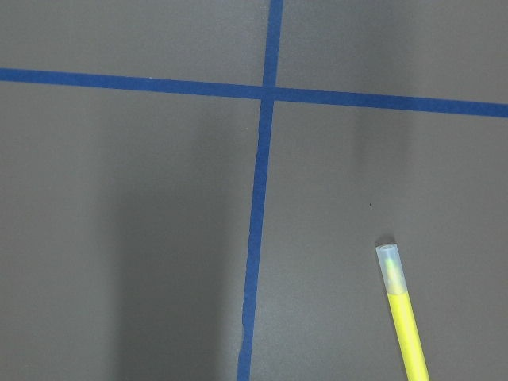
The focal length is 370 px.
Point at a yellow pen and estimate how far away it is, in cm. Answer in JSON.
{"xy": [389, 257], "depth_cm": 28.0}
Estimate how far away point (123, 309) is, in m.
0.299
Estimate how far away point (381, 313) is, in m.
0.290
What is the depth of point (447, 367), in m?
0.290
